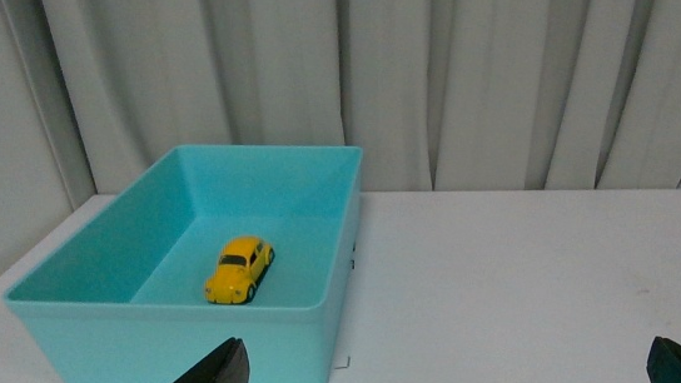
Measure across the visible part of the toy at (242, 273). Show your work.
Physical size ≈ 4.4 cm
Opposite edges: (218, 261), (258, 282)
Apparent size = √((258 − 218)² + (282 − 261)²) = 45 px
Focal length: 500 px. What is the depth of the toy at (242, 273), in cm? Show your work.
Depth = focal length × physical size / apparent size = 500 × 4.4 / 45 = 48.9 cm
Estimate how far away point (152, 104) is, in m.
0.626
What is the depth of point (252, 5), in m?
0.551
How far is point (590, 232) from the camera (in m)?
0.645
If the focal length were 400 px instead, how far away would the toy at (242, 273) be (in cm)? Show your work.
Depth = focal length × physical size / apparent size = 400 × 4.4 / 45 = 39.1 cm
